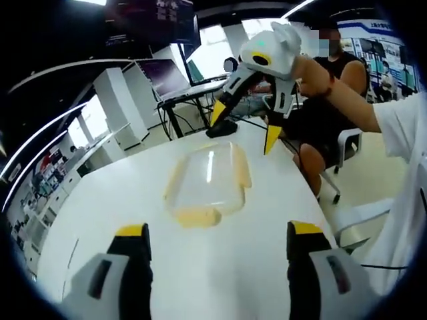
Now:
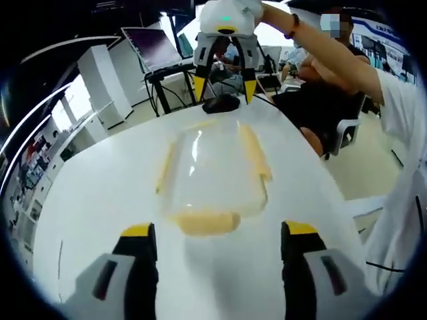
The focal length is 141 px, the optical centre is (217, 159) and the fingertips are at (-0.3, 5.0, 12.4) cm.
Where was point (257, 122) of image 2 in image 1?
[249, 143]
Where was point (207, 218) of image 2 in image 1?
[197, 216]
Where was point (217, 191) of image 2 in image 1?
[208, 197]
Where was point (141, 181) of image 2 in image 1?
[153, 191]
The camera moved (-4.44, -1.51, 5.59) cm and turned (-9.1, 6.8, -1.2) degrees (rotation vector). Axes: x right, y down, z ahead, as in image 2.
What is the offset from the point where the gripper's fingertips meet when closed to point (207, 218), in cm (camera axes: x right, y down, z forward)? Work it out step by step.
Same point in image 1: (197, 216)
Lens distortion: small
Without the rotation = (197, 216) rotated by (9.1, -6.8, 1.2) degrees = (180, 192)
Disparity in x = 180 − 207 = -27 px
Pixels from centre = 180 − 217 = -37 px
Depth = (focal length × move right − pixels from centre × move ahead) ÷ disparity = (141 × (-4.44) − (-37) × 5.59) ÷ (-27) = (-626.04 − (-206.83)) ÷ (-27) = -419.21 ÷ (-27) = 15.5 cm
Right of the camera ≈ -1.2 cm
Down from the camera ≈ 6.9 cm
From the fingertips = (right, down, depth) − fingertips = (-1.2, 6.9, 15.5) − (-0.3, 5.0, 12.4) = (-0.9, 1.9, 3.1) cm
Is that point where the fingertips would close? no
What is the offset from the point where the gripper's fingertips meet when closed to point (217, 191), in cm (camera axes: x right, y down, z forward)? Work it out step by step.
Same point in image 1: (208, 197)
Lens distortion: small
Without the rotation = (208, 197) rotated by (9.1, -6.8, 1.2) degrees = (191, 174)
Disparity in x = 191 − 217 = -26 px
Pixels from centre = 191 − 217 = -26 px
Depth = (focal length × move right − pixels from centre × move ahead) ÷ disparity = (141 × (-4.44) − (-26) × 5.59) ÷ (-26) = (-626.04 − (-145.34)) ÷ (-26) = -480.7 ÷ (-26) = 18.5 cm
Right of the camera = (x − centre x) × depth ÷ focal length = (217 − 217) × 18.5 ÷ 141 = 0.0 cm
Down from the camera = (y − centre y) × depth ÷ focal length = (191 − 159) × 18.5 ÷ 141 = 4.2 cm
From the fingertips = (right, down, depth) − fingertips = (0.0, 4.2, 18.5) − (-0.3, 5.0, 12.4) = (0.3, -0.8, 6.1) cm
Is that point where the fingertips would close? no
